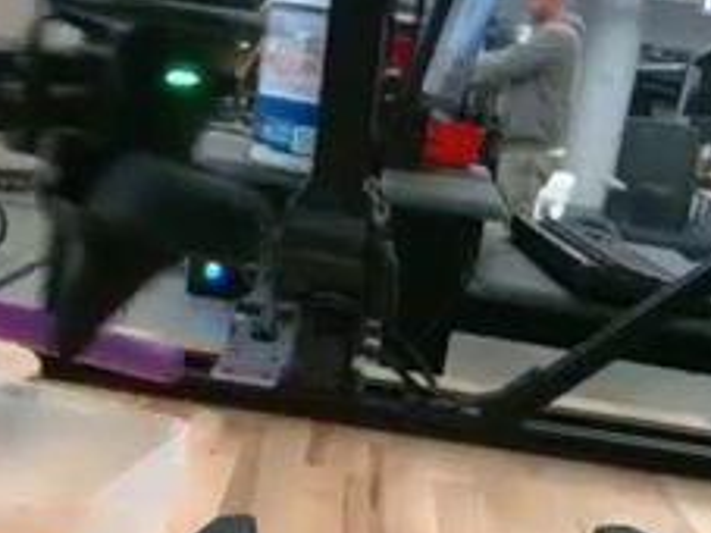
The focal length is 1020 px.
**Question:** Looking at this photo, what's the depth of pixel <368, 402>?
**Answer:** 28.5 inches

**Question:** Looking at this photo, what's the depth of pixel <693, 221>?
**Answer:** 151.3 inches

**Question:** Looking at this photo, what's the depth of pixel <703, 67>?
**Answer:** 169.9 inches

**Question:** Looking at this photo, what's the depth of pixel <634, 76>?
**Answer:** 172.7 inches

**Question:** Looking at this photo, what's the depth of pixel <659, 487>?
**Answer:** 26.0 inches

